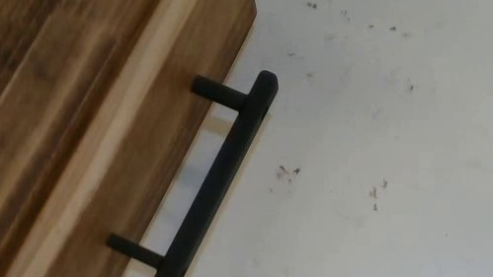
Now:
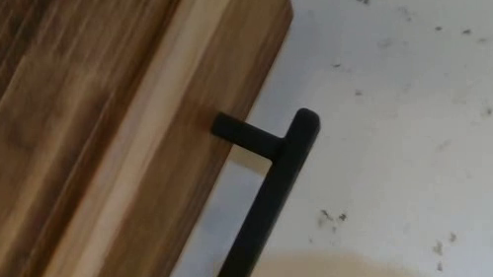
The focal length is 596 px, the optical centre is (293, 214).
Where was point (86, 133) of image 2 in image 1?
[97, 69]
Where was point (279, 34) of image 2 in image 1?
[245, 24]
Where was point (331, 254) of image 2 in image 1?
[287, 200]
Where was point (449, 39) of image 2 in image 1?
[379, 35]
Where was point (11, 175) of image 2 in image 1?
[38, 99]
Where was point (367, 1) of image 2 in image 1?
[315, 6]
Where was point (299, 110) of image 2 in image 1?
[261, 72]
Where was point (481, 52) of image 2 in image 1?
[404, 44]
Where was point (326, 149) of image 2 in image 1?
[283, 118]
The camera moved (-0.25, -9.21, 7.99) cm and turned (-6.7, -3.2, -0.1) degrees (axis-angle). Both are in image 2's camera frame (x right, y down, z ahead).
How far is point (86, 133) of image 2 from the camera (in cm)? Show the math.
Match in image 1: (97, 69)
Lens distortion: small
Corrected for the turn = (97, 69) rotated by (6.7, 3.2, 0.1) degrees = (127, -4)
Parallax in y = -4 - 133 = -137 px
Pixels from centre = -4 - 214 = -218 px
Depth = (focal length * move down - pixels from centre * move ahead) / parallax = (596 * (-9.21) - (-218) * 7.99) / (-137) = (-5489.16 - (-1741.82)) / (-137) = -3747.34 / (-137) = 27.4 cm
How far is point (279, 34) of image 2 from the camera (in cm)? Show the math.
Match in image 1: (245, 24)
Lens distortion: small
Corrected for the turn = (245, 24) rotated by (6.7, 3.2, 0.1) degrees = (277, -55)
Parallax in y = -55 - 34 = -89 px
Pixels from centre = -55 - 214 = -269 px
Depth = (focal length * move down - pixels from centre * move ahead) / parallax = (596 * (-9.21) - (-269) * 7.99) / (-89) = (-5489.16 - (-2149.31)) / (-89) = -3339.85 / (-89) = 37.5 cm
